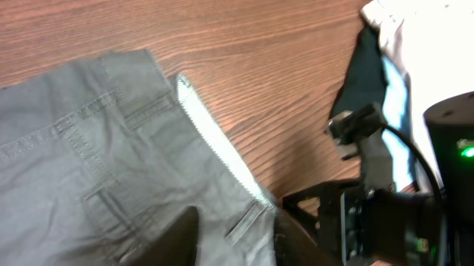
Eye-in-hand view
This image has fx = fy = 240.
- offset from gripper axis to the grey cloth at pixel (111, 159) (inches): 5 to the left, 2 down
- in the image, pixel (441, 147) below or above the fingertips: above
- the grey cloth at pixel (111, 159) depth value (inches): 9
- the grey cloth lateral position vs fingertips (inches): 5 to the left
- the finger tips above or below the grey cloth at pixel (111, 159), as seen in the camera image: below
